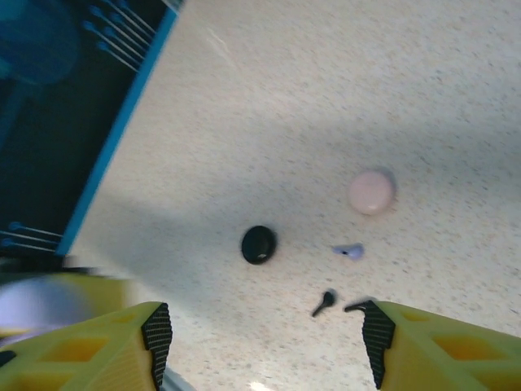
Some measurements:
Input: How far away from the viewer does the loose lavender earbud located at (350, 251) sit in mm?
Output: Maybe 334 mm.
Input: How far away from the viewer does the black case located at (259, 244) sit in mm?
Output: Maybe 387 mm.
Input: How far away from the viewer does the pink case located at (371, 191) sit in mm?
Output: Maybe 331 mm.
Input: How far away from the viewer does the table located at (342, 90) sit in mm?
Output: Maybe 418 mm.
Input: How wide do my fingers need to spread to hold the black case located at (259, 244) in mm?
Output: Somewhere near 45 mm.
